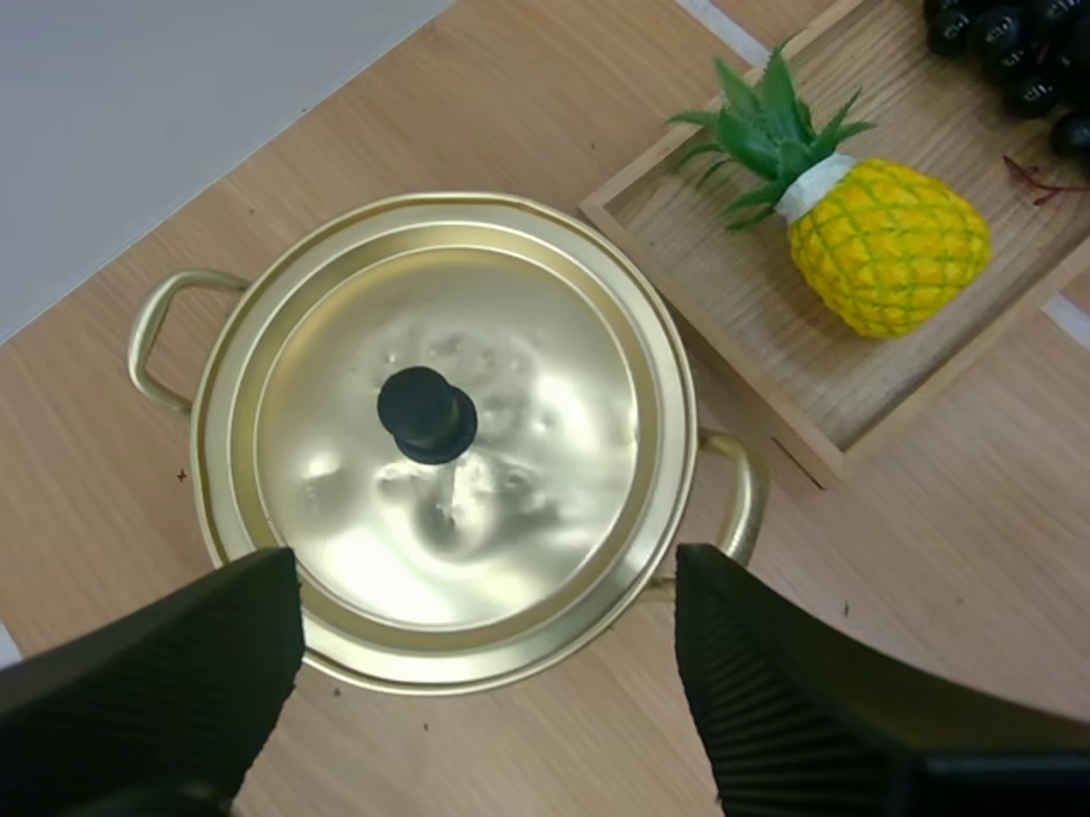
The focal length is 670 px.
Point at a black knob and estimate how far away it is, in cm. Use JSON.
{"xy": [428, 414], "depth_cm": 19.5}
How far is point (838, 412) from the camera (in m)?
0.28
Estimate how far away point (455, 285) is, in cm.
23.6
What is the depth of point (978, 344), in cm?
26.5
